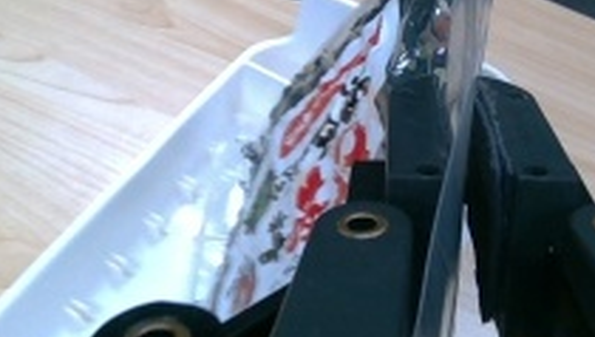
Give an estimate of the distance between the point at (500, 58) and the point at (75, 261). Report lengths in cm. 28.9cm.
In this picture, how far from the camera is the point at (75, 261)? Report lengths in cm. 27.6cm.
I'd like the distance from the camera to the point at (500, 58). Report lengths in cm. 40.9cm.
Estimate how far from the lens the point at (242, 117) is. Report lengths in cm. 34.5cm.
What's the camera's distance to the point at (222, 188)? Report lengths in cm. 33.9cm.
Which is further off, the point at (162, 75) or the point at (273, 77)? The point at (162, 75).
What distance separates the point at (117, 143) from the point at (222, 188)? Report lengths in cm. 6.7cm.
